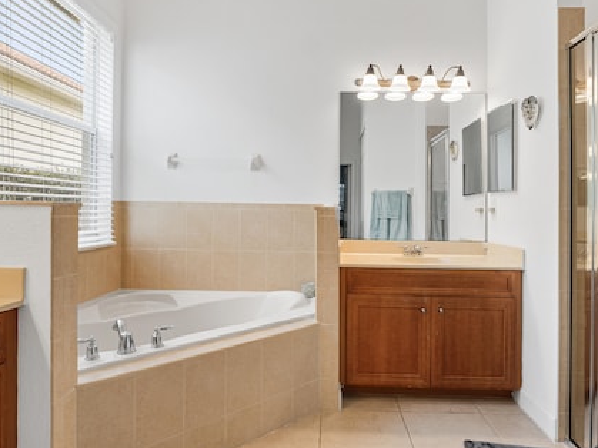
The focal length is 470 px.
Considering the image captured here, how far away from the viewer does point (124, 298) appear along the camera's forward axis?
9.77ft

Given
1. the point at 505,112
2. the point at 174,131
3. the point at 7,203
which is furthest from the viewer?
the point at 174,131

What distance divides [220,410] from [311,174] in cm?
166

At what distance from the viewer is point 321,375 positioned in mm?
2587

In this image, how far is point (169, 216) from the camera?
10.7 ft

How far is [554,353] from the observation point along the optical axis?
2.27 m

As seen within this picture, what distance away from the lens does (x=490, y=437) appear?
7.67ft

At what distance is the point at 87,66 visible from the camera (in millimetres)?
2924

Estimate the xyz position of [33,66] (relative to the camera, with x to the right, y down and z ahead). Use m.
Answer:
(-1.34, -0.80, 2.40)

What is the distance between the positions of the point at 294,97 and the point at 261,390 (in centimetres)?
190

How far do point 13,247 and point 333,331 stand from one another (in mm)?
1599

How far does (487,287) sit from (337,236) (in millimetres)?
910

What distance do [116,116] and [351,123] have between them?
5.25 feet

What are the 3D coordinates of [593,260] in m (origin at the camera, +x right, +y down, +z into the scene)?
(1.29, 0.16, 2.04)

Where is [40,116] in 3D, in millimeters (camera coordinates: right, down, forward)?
(-1336, -562, 2462)

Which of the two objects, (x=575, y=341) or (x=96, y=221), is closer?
(x=575, y=341)

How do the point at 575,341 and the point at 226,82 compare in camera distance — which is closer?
the point at 575,341

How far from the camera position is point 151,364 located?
75.9 inches

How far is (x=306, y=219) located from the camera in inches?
127

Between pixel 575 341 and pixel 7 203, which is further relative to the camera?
pixel 575 341

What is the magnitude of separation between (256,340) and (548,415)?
4.82 ft

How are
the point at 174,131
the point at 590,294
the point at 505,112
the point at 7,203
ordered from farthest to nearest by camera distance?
the point at 174,131 > the point at 505,112 > the point at 590,294 > the point at 7,203

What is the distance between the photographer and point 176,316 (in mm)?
2922
